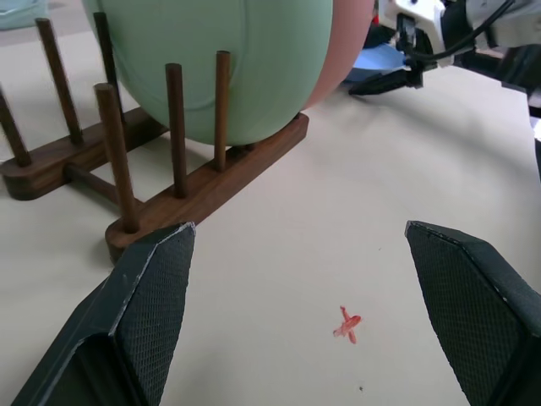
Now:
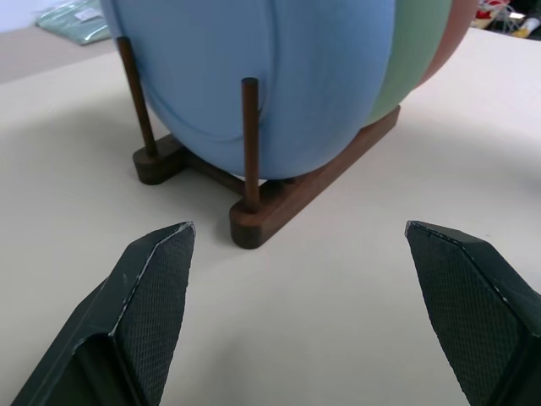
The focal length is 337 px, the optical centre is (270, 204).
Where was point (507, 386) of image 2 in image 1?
on the gripper
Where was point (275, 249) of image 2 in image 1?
hidden
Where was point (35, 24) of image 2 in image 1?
out of view
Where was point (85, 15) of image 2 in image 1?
out of view
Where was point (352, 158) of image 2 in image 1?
[259, 170]
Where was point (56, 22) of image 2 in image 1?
out of view
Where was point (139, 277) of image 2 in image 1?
on the gripper
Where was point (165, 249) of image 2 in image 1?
on the gripper
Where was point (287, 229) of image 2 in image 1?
hidden
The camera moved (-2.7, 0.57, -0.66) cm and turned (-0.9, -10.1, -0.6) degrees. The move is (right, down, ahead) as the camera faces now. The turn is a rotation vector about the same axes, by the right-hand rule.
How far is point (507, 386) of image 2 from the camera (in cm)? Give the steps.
Same point in image 1: it moves with the camera, so can't triangulate
Depth ≈ 6.1 cm
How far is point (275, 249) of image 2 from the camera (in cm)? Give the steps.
Same point in image 1: hidden, so can't triangulate
Depth ≈ 19.8 cm
